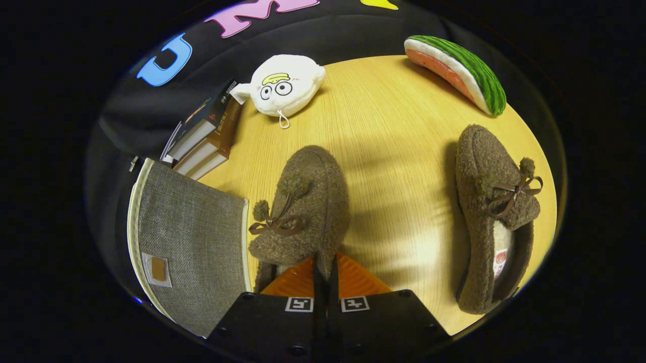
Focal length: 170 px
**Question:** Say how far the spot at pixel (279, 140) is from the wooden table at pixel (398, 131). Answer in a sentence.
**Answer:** In the real scene, the spot at pixel (279, 140) and the wooden table at pixel (398, 131) are separated by 20.6 centimeters, point to point.

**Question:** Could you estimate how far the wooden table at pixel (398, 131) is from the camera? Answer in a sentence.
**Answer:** Seen from the camera, the wooden table at pixel (398, 131) lies at a depth of 21.3 centimeters.

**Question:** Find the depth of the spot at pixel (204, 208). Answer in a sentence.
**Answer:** From the lens, the spot at pixel (204, 208) is about 16.1 centimeters away.

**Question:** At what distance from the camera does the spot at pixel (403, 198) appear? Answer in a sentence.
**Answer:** Looking through the camera, the spot at pixel (403, 198) is about 17.9 centimeters away.

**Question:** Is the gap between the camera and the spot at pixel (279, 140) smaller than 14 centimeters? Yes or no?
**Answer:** no

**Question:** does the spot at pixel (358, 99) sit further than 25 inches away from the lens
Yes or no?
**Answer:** no

